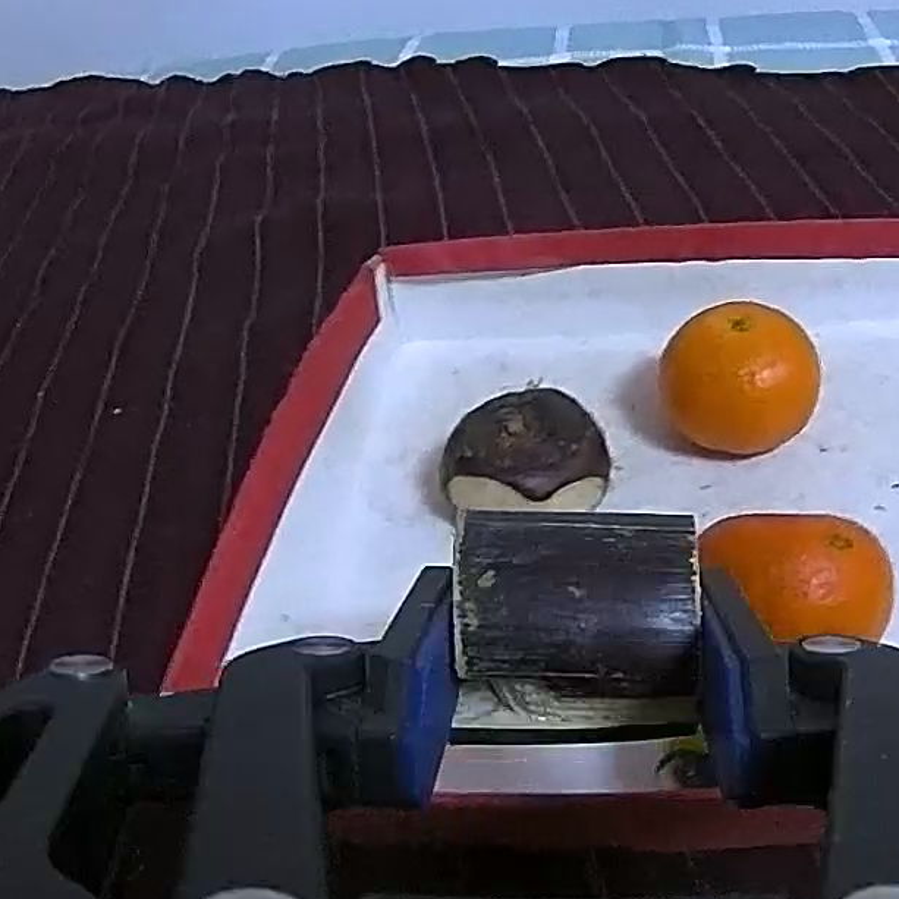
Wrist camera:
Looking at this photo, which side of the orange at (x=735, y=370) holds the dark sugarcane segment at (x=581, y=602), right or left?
left
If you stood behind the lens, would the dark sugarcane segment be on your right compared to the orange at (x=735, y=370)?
no
